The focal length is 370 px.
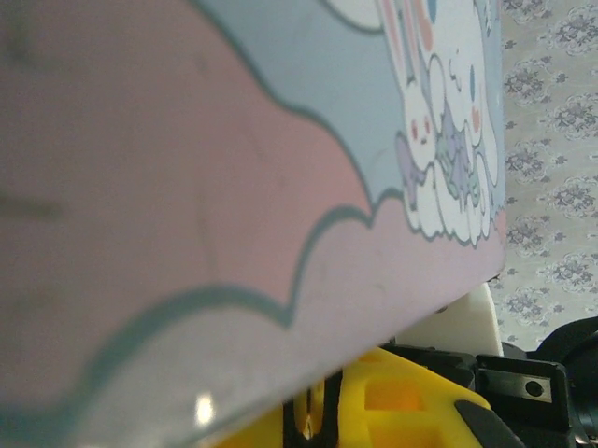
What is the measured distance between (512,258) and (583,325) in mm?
419

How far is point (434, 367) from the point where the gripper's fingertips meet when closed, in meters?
0.083

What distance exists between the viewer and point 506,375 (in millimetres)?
156

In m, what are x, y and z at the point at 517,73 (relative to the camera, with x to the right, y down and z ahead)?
(0.316, -0.224, 0.536)

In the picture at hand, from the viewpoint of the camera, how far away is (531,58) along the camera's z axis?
52.6cm

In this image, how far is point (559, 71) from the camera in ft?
1.692

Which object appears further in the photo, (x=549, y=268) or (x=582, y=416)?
(x=549, y=268)

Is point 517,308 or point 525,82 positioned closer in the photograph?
point 525,82

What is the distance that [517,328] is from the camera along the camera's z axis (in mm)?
600

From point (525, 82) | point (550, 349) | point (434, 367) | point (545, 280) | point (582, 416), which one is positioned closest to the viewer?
point (434, 367)

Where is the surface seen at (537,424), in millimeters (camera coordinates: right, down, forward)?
(96, 82, 148)

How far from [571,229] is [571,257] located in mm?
43

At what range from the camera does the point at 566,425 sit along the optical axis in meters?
0.142

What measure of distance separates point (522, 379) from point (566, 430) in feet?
0.071

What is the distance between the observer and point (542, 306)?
57.9cm

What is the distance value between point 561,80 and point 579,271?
0.928ft

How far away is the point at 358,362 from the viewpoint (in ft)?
0.244

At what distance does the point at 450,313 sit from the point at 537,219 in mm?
483

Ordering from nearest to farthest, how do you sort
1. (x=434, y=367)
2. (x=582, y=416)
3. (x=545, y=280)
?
(x=434, y=367), (x=582, y=416), (x=545, y=280)

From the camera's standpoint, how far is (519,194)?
22.21 inches

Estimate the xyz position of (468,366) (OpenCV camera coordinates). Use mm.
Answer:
(68, 59, 150)

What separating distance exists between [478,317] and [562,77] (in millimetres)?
514

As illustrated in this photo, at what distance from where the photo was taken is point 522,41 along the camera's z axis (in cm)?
52.6

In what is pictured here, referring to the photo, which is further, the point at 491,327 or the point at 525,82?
the point at 525,82

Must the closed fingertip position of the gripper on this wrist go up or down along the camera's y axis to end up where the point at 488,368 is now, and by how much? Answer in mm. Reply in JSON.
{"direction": "down", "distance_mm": 29}

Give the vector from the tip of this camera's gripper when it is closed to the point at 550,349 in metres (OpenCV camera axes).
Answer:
(0.138, 0.035, 0.111)
